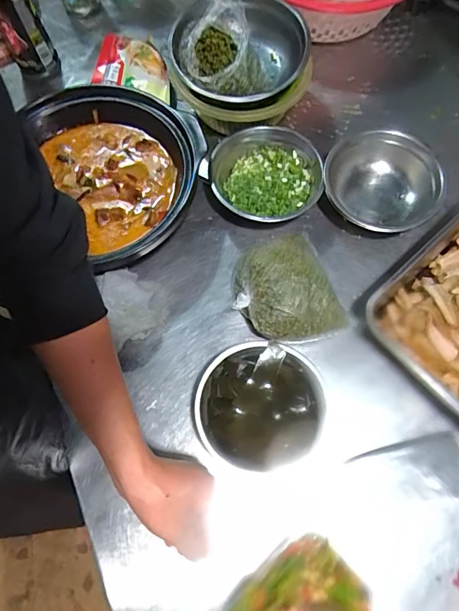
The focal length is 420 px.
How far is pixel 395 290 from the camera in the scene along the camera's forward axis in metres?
0.552

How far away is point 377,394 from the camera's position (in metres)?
0.542

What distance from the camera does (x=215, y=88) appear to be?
0.537m

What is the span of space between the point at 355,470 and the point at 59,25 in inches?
30.27

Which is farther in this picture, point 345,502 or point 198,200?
point 198,200

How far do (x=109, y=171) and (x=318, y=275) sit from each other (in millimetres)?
309

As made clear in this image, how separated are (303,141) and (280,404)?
1.212 feet

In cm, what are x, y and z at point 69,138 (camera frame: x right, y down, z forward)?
(-22.1, -23.0, 57.8)

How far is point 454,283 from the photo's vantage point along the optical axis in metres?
0.531

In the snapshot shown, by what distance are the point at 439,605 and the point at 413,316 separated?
0.327 m

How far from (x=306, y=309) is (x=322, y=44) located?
0.467 meters

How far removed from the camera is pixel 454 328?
1.663 feet

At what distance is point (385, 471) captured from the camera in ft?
1.709

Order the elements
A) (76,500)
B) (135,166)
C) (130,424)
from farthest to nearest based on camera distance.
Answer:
(135,166) > (76,500) > (130,424)

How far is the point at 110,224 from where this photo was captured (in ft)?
1.820

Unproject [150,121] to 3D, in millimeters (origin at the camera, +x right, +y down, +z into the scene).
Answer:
(-108, -251, 571)

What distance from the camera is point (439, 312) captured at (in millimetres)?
518

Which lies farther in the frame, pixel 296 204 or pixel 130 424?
pixel 296 204

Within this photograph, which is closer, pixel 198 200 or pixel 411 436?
pixel 411 436

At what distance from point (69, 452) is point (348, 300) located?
0.412 metres

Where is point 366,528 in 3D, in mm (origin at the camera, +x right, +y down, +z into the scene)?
(168, 273, 513)

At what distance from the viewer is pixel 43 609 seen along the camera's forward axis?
1120 millimetres

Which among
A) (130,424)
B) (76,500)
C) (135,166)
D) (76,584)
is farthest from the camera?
(76,584)
